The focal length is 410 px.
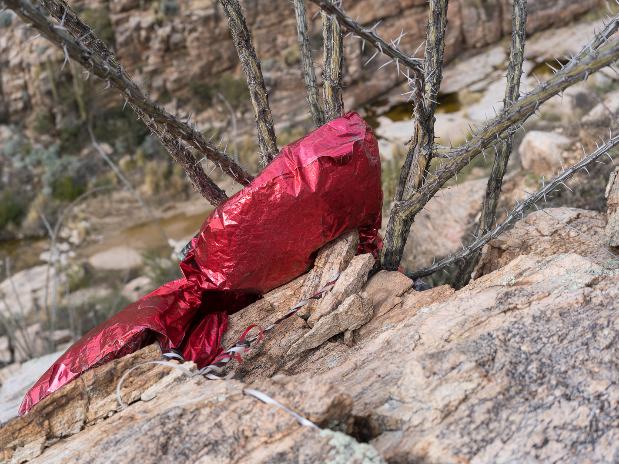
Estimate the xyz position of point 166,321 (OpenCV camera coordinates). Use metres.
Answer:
(-0.61, 0.38, 1.70)

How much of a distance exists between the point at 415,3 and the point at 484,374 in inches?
399

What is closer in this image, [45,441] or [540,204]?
[45,441]

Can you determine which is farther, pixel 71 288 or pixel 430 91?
pixel 71 288

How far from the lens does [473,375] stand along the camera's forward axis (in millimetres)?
1128

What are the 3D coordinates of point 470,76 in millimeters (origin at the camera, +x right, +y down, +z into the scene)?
(3443, -3320, 8803)

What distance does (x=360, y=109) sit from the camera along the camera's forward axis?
909 cm

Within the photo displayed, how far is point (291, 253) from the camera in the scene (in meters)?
1.74

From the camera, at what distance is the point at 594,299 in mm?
1327

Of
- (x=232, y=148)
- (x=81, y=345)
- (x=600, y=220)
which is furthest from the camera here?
(x=232, y=148)

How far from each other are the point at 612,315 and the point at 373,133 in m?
1.09

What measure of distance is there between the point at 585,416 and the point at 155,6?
402 inches

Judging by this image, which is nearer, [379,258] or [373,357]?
[373,357]

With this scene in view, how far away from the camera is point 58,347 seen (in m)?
4.60

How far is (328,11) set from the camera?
1.23 meters

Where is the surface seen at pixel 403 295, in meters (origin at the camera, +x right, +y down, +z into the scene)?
(0.43, 0.29, 1.87)

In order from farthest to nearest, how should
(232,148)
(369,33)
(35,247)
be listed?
(232,148) → (35,247) → (369,33)

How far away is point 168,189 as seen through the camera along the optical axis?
26.4 ft

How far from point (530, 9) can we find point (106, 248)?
34.0 ft

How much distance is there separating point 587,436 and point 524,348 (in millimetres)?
247

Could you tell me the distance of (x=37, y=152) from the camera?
858 cm

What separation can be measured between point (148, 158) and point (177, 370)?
27.1ft

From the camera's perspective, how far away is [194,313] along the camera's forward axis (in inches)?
72.6
